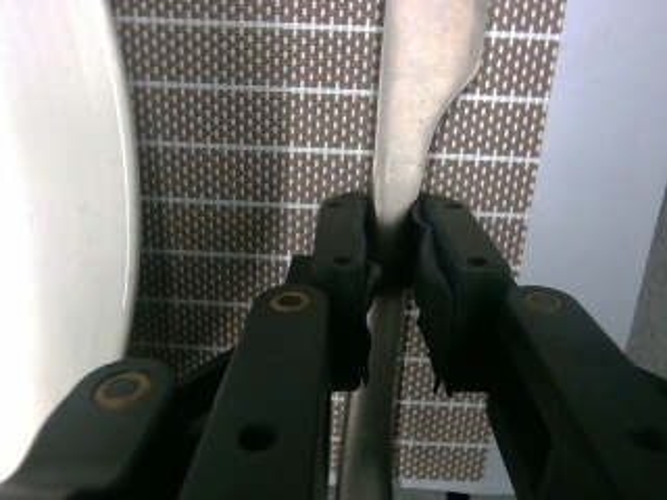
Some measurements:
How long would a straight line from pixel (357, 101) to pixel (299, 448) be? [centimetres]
As the crow flies, pixel (357, 101) to pixel (299, 448) is 7.7 centimetres.
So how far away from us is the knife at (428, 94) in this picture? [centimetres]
The distance from the camera to the knife at (428, 94) is 8.8 centimetres.
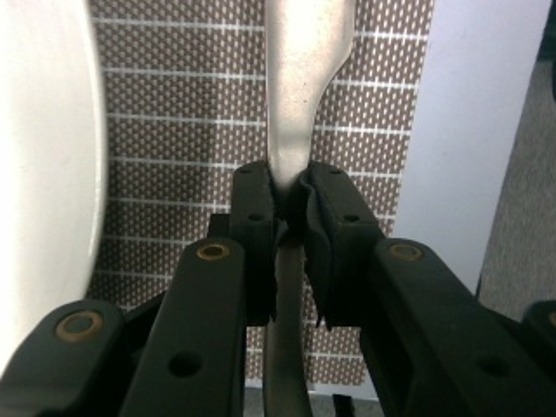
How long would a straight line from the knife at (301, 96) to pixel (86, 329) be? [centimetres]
As the crow flies, the knife at (301, 96) to pixel (86, 329) is 6.8 centimetres.
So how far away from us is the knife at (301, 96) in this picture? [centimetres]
The distance from the camera to the knife at (301, 96) is 9.2 centimetres.
